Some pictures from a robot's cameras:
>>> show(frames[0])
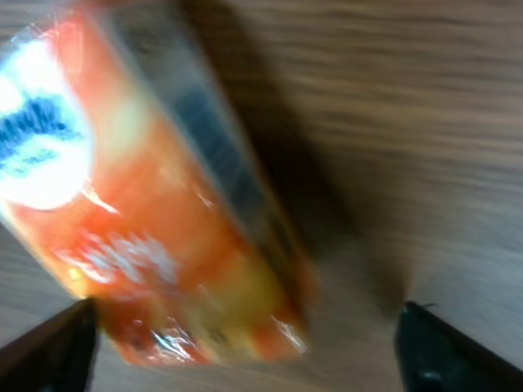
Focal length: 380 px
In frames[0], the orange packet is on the left.
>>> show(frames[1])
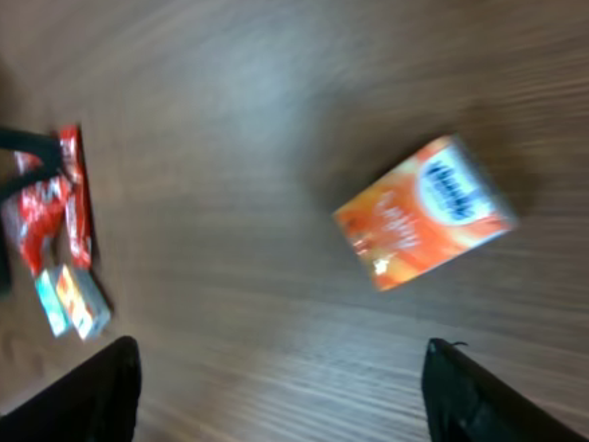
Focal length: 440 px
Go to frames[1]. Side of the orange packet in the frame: right.
